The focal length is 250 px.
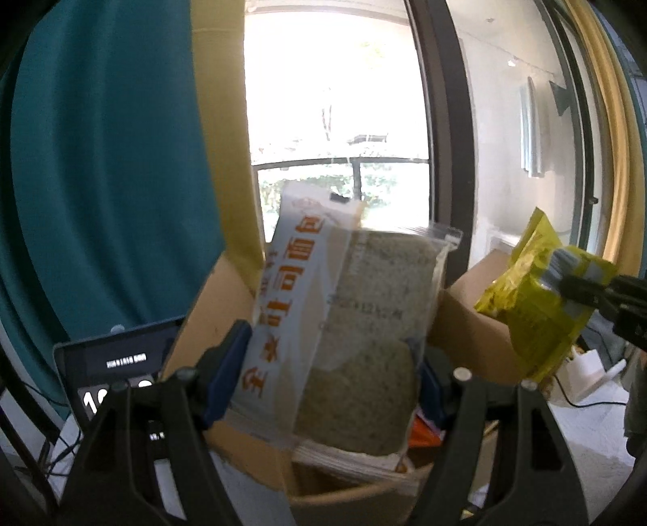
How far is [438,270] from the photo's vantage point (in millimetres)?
93

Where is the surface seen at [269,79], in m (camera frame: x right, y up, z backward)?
(-0.363, 1.268, -1.359)

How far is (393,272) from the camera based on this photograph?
95 millimetres

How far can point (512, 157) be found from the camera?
5.262 feet

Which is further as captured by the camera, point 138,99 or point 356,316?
point 138,99

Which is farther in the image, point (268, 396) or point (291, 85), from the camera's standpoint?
point (291, 85)

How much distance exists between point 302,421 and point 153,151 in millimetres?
239

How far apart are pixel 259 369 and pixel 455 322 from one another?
33.4 centimetres

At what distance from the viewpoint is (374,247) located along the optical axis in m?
0.100

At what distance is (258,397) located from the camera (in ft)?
0.292

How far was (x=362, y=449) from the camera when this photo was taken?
7.5 centimetres

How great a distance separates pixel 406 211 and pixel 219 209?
1988mm

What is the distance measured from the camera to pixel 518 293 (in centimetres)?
15.4

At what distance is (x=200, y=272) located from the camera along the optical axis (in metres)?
0.236

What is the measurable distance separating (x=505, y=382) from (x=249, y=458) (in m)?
0.295

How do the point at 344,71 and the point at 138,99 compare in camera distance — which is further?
the point at 344,71

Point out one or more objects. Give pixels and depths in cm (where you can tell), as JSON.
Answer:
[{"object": "yellow snack bag", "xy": [538, 300]}, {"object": "clock display", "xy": [117, 371]}, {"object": "open cardboard box", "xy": [225, 307], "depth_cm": 19.5}]

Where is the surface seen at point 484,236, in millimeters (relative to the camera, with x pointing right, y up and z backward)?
(1531, 233, -1965)
